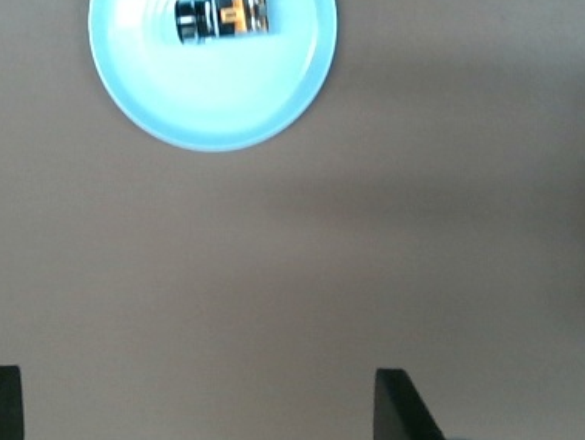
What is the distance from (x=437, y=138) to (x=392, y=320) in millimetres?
161

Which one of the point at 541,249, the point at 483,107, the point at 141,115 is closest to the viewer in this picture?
the point at 141,115

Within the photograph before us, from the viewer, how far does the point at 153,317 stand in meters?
0.52

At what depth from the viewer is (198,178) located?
48.3cm

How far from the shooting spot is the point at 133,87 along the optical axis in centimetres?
44.9

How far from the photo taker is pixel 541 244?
20.45 inches

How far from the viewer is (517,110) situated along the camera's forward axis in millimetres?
483

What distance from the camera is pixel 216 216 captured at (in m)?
0.49

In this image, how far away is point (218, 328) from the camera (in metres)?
0.52

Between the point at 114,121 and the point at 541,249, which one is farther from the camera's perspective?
the point at 541,249

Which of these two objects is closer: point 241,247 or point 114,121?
point 114,121

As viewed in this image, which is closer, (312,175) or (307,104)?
(307,104)

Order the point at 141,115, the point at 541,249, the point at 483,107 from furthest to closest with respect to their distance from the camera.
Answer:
1. the point at 541,249
2. the point at 483,107
3. the point at 141,115

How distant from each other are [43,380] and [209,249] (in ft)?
0.65

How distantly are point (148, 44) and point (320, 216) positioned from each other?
0.640 feet

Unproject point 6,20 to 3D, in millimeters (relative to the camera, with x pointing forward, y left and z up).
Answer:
(436, 222, 155)

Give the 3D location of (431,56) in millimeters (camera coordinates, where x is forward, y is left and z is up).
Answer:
(466, -107, 127)

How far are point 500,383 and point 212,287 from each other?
269mm

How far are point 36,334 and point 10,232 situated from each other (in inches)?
3.76

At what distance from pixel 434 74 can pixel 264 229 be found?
7.19 inches

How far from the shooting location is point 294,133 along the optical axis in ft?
1.57

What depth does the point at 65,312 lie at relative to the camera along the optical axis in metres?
0.51

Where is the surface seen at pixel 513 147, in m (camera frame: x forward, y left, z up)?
(0.492, -0.175, 0.059)
